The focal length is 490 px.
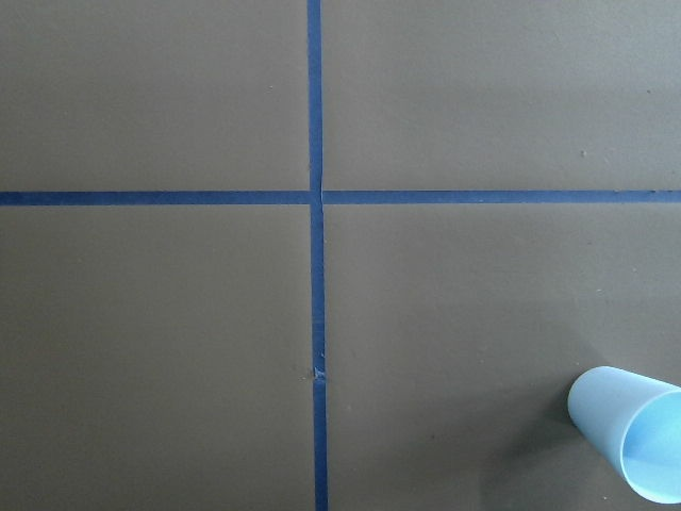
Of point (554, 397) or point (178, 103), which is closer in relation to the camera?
point (178, 103)

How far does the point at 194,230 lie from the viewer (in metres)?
0.368

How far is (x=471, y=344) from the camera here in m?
0.386

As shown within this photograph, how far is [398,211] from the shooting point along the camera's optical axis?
376mm

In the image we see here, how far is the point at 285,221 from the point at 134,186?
0.113 meters

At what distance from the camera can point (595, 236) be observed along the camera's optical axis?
15.22 inches

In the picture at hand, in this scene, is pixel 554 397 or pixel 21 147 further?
pixel 554 397

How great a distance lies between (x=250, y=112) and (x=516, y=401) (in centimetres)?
30.3

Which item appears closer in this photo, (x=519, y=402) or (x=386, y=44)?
(x=386, y=44)

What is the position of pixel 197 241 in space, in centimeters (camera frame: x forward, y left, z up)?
(36.9, 10.7, 1.3)

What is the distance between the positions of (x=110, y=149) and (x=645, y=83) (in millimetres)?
408

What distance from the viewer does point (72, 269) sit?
1.197ft

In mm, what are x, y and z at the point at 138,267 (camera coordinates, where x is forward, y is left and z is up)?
(368, 150, -7)

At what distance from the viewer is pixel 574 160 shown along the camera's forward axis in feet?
1.252

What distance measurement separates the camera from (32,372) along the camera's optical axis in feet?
1.207

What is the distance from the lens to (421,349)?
384 millimetres

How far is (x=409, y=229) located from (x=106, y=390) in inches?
10.17

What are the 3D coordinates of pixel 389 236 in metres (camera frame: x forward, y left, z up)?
(0.377, -0.037, 0.016)

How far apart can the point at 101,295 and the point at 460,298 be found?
0.270m

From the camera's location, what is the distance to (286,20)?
36.2cm

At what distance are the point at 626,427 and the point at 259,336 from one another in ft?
0.839
